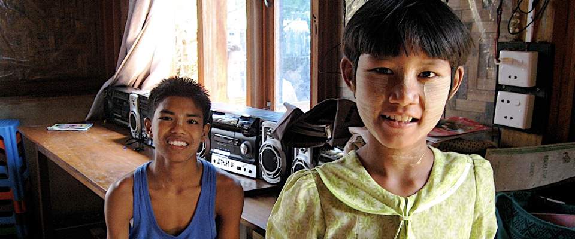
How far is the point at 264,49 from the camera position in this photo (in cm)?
267

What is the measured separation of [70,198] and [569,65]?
9.56 ft

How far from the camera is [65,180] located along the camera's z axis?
11.0 ft

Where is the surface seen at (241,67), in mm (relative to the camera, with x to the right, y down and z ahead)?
(-239, -270, 2869)

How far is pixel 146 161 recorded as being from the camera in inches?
89.2

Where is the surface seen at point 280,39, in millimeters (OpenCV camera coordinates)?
(-35, -378, 2613)

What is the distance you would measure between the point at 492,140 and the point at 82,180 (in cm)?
145

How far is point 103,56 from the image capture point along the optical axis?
11.2ft

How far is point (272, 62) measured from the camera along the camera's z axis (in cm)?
266

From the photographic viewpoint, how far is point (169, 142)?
1.49m

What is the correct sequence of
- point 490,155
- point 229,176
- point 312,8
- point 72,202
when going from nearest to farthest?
point 490,155 → point 229,176 → point 312,8 → point 72,202

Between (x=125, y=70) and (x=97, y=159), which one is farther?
(x=125, y=70)

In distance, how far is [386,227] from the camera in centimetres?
77

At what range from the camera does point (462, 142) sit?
1.39 m

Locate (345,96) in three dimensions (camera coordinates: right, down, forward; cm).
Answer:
(21, -8, 204)

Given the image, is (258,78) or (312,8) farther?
(258,78)

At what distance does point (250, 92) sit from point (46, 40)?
133cm

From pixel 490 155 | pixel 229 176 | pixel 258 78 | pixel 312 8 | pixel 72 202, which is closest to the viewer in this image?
pixel 490 155

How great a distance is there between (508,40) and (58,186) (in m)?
2.77

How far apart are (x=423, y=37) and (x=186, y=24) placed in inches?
99.3

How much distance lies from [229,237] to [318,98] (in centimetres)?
72

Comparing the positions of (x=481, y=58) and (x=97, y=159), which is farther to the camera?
(x=97, y=159)

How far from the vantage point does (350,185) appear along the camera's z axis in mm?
805
